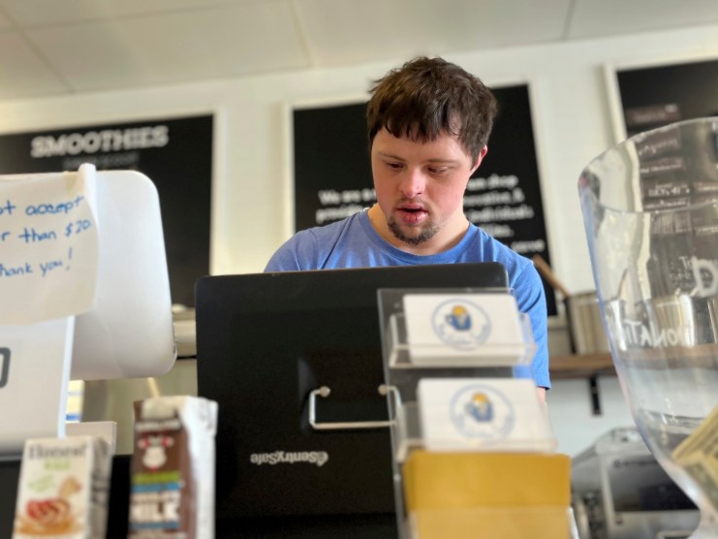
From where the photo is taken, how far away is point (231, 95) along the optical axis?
280 cm

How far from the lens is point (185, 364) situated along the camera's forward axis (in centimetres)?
132

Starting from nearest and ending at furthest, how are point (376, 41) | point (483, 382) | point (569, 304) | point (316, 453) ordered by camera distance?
1. point (483, 382)
2. point (316, 453)
3. point (569, 304)
4. point (376, 41)

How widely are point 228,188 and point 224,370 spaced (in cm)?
202

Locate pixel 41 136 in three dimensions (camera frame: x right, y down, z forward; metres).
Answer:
(-1.27, -0.53, 2.83)

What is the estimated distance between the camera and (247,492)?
0.68 metres

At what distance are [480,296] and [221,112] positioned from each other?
235 cm

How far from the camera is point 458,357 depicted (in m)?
0.56

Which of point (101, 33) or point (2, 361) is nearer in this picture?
point (2, 361)

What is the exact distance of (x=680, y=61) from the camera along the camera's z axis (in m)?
2.57

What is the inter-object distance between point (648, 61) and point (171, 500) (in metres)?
2.57

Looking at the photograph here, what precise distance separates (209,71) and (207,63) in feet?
0.16

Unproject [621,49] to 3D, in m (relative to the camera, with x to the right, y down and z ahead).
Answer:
(0.98, -0.82, 2.64)

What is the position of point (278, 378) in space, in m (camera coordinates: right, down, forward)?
(-0.08, 0.11, 0.71)

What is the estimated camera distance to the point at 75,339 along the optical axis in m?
0.78

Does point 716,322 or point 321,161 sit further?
point 321,161

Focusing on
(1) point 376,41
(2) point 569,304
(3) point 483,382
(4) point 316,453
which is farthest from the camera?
(1) point 376,41

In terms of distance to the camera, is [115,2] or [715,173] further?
[115,2]

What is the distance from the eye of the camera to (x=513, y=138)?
2.57 metres

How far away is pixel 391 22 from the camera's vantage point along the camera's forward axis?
8.27ft

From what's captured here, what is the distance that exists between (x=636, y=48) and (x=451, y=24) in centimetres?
71

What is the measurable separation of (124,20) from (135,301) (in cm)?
203

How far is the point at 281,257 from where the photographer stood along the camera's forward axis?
1370mm
